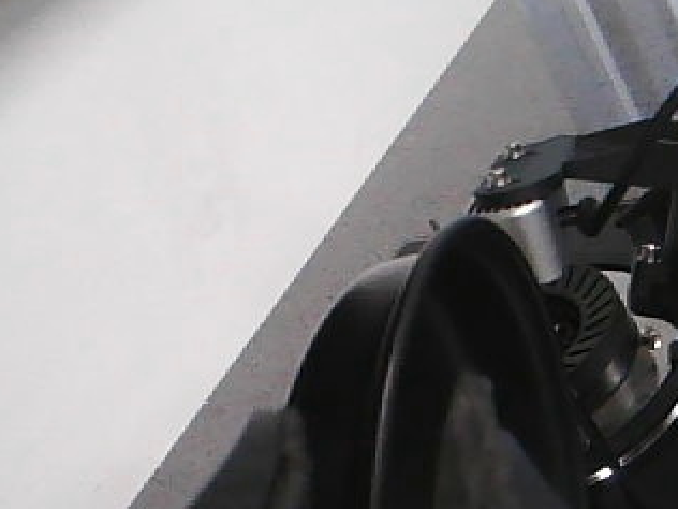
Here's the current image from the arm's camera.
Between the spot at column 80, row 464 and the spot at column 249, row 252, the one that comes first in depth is the spot at column 80, row 464.
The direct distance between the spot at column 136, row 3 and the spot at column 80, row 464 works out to 11.9 in.
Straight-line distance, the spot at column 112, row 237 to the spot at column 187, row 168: 3.2 in.
